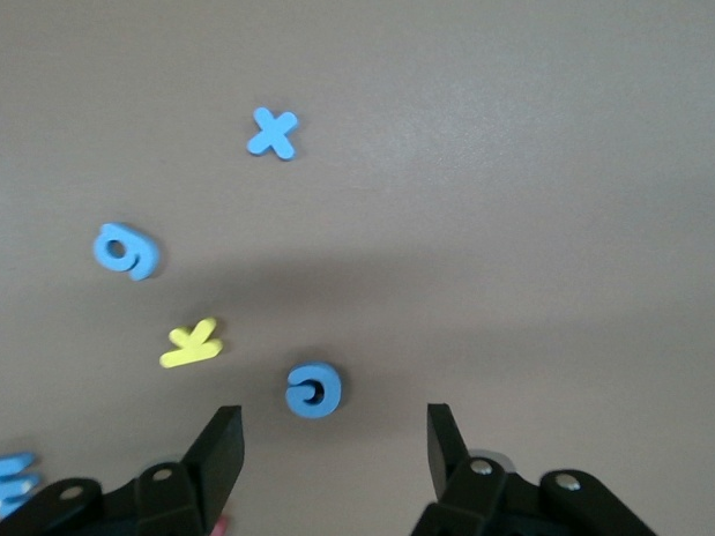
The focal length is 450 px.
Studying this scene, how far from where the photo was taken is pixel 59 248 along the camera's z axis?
0.825 ft

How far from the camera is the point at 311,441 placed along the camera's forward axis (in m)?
0.264

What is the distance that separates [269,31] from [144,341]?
0.185 m

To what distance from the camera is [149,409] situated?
262 mm

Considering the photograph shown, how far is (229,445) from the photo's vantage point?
14.1 centimetres

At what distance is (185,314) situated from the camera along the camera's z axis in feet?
0.837

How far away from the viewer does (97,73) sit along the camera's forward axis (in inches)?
9.43

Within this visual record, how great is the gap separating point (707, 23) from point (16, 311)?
0.411 metres

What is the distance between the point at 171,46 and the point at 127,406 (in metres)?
0.203

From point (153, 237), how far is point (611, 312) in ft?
0.863

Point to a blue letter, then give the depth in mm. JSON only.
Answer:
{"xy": [312, 391], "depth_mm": 256}

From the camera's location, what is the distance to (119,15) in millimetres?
236

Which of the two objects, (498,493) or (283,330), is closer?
(498,493)

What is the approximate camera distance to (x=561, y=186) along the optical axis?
0.244 metres

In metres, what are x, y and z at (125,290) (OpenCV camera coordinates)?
(-0.132, 0.013, 0.254)

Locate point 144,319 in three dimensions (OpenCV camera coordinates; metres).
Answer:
(-0.121, 0.029, 0.256)

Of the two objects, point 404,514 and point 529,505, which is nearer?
point 529,505

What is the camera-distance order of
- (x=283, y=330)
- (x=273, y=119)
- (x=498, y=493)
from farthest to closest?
(x=283, y=330)
(x=273, y=119)
(x=498, y=493)
